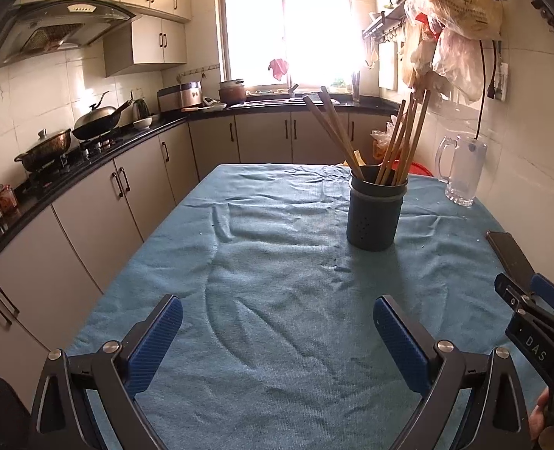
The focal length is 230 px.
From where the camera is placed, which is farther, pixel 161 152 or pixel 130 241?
pixel 161 152

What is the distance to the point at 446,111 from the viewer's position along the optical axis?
68.3cm

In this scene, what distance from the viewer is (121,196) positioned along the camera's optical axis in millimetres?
946

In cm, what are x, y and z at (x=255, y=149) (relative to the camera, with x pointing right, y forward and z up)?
(-15.1, 153.5, 52.0)

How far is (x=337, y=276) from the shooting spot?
28.0 cm

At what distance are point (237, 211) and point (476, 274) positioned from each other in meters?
0.422

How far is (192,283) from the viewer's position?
0.279m

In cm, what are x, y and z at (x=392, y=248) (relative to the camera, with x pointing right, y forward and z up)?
(17.2, 31.7, -3.4)

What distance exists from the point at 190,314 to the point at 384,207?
27.0cm

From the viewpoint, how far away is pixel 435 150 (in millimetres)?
828

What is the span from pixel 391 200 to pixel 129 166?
3.824 ft

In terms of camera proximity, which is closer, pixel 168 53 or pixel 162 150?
pixel 162 150

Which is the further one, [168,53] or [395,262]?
[168,53]

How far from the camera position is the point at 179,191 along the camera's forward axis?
4.837 ft

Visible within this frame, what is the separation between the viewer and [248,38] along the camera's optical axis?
1.580m

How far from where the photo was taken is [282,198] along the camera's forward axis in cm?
45.2

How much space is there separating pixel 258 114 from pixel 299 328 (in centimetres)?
143.3
